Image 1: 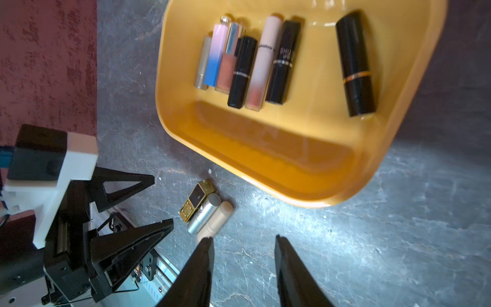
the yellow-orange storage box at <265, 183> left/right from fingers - 0.8 in right
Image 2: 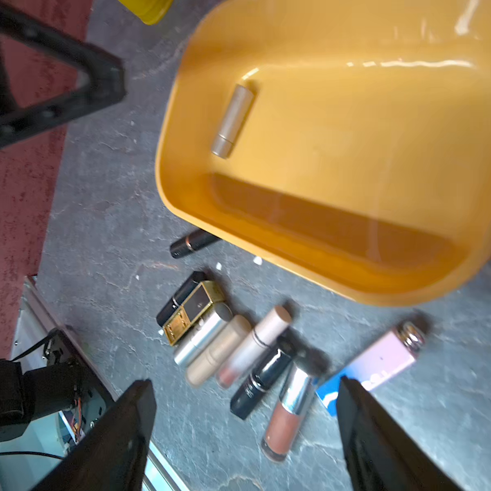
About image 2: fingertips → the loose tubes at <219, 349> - 6.6 in
